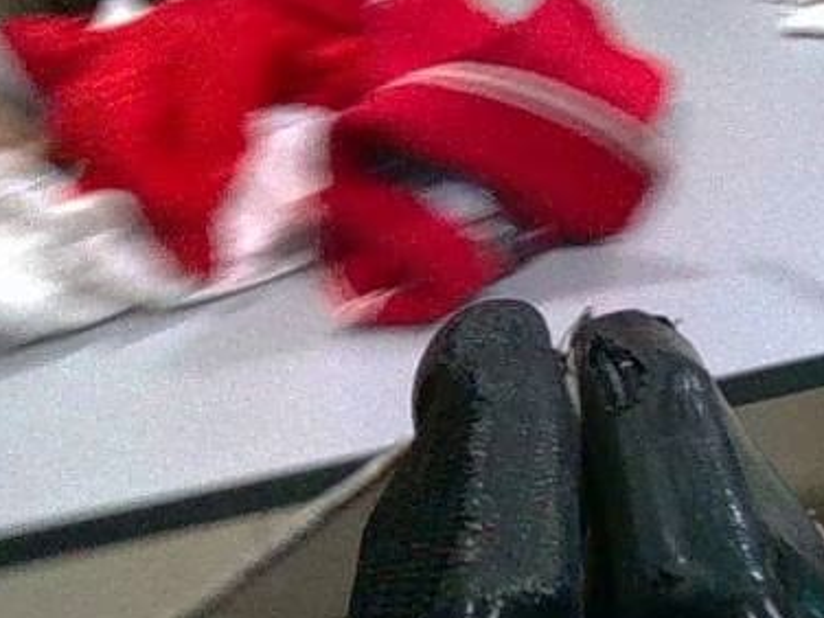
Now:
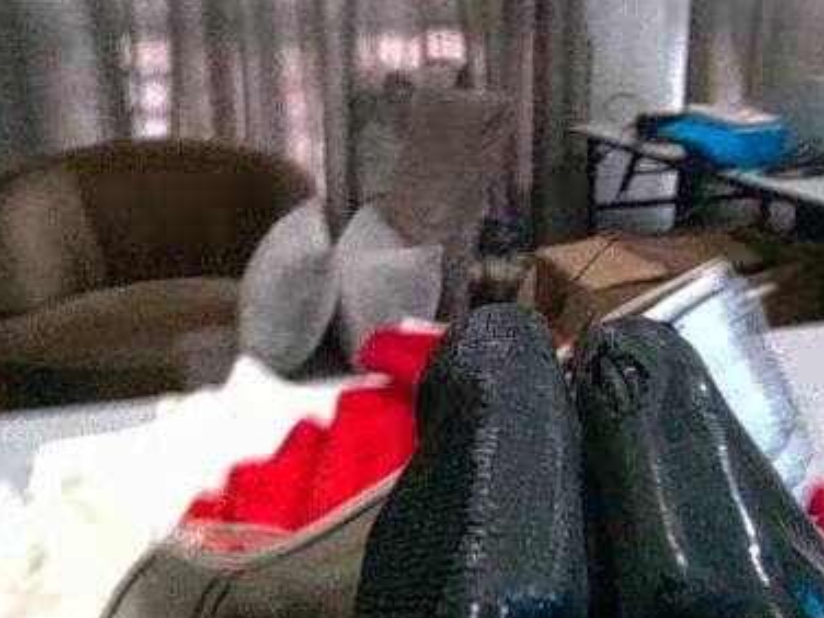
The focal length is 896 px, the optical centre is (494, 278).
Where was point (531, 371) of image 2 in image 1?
on the gripper
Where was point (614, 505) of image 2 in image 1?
on the gripper
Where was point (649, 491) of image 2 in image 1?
on the gripper
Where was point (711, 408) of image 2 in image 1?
on the gripper
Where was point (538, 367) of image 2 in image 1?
on the gripper
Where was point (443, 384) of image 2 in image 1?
on the gripper
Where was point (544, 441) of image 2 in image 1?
on the gripper
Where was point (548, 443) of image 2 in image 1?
on the gripper
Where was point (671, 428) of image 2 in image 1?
on the gripper
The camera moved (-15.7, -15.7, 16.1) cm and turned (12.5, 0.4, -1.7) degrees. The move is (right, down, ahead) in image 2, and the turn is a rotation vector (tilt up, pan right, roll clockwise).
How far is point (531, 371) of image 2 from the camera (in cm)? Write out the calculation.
Same point in image 1: it moves with the camera, so can't triangulate
Depth ≈ 7.8 cm
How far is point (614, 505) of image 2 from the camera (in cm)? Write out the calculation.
Same point in image 1: it moves with the camera, so can't triangulate
Depth ≈ 6.7 cm
